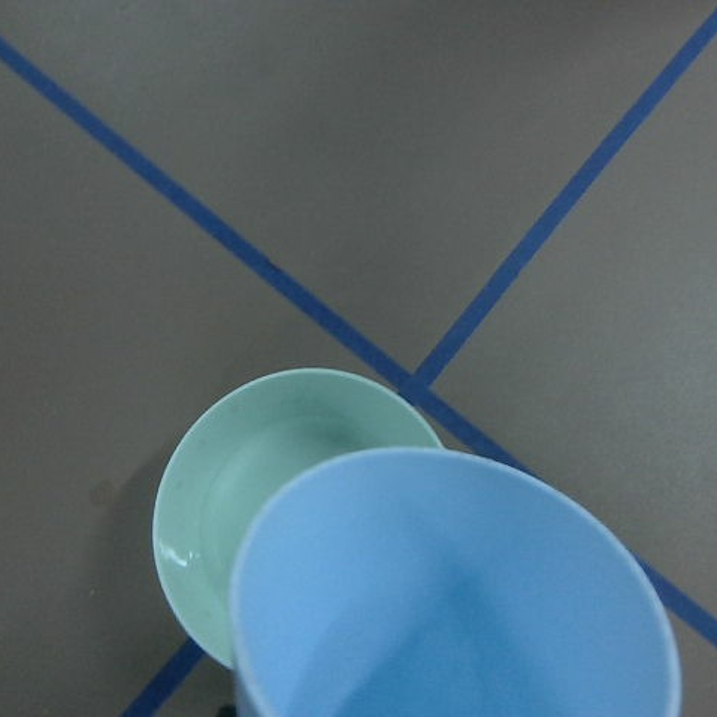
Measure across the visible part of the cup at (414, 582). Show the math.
Physical span ≈ 8.4 cm
Opposite edges: (232, 582), (649, 582)
Span in pixels = 649 - 232 = 417 px
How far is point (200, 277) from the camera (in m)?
0.35
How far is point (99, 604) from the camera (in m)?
0.30
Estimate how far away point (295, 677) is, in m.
0.16
